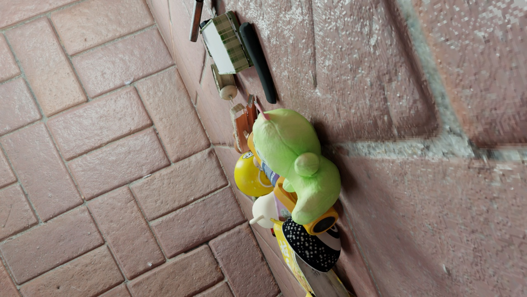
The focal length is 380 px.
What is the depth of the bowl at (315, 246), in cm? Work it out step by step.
Edges: (284, 236), (340, 237)
True span ~ 10.5 cm
Span in the image = sqrt((340 - 284)**2 + (237 - 236)**2) = 56 px
Depth = focal length * true span / span in the image = 380 * 10.5 / 56 = 71.2 cm
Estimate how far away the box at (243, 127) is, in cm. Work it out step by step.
Edges: (240, 103), (243, 153)
True span ~ 12.1 cm
Span in the image = sqrt((243 - 240)**2 + (153 - 103)**2) = 50 px
Depth = focal length * true span / span in the image = 380 * 12.1 / 50 = 92.0 cm
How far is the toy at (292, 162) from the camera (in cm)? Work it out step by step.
Edges: (256, 103), (318, 218)
True span ~ 19.9 cm
Span in the image = sqrt((318 - 256)**2 + (218 - 103)**2) = 131 px
Depth = focal length * true span / span in the image = 380 * 19.9 / 131 = 57.7 cm
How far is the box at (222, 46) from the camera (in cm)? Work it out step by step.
Edges: (214, 17), (238, 72)
True span ~ 12.9 cm
Span in the image = sqrt((238 - 214)**2 + (72 - 17)**2) = 60 px
Depth = focal length * true span / span in the image = 380 * 12.9 / 60 = 81.7 cm
